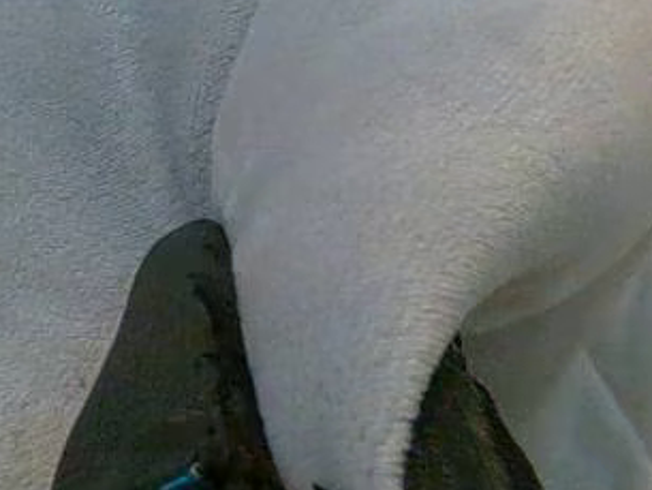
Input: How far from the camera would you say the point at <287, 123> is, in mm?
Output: approx. 83 millimetres
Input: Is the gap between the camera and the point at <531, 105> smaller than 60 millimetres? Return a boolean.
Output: false
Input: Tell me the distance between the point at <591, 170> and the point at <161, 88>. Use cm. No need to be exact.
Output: approx. 5 centimetres
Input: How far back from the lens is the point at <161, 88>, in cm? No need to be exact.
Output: approx. 11 centimetres
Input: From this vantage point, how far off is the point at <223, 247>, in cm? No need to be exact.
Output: approx. 8 centimetres
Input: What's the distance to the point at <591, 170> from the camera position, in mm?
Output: approx. 76 millimetres
